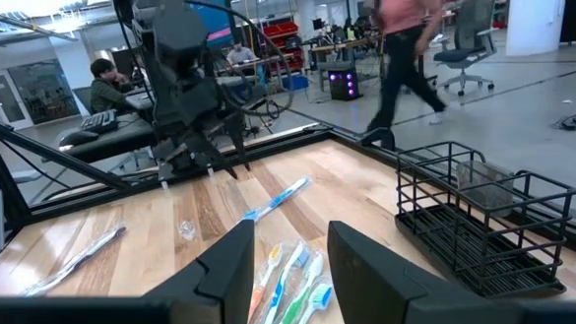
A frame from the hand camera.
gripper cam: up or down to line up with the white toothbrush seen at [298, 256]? In the gripper's camera frame, the direction toward the white toothbrush seen at [298, 256] is down.
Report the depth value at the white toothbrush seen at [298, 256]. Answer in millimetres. The distance between the lens and the white toothbrush seen at [298, 256] is 396 mm.
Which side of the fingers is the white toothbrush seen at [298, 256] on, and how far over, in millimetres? Measured left/right from the fingertips, the white toothbrush seen at [298, 256] sits 35 mm to the right.
